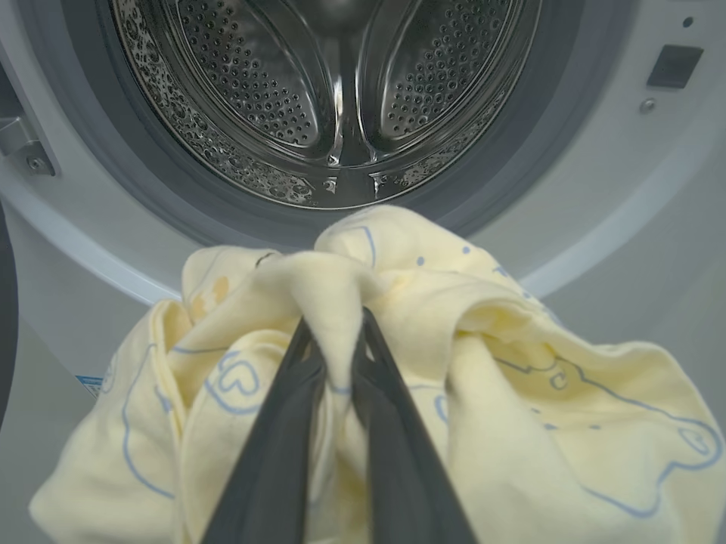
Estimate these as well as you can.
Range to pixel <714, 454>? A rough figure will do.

About 10cm

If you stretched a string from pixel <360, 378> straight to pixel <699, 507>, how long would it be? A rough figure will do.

About 10cm

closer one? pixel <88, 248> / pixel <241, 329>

Pixel <241, 329>

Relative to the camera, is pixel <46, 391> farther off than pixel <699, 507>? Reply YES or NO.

YES

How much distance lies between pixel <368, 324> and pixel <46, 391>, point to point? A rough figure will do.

About 68cm

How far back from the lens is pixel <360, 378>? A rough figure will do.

About 8cm

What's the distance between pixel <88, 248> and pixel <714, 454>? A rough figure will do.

About 37cm

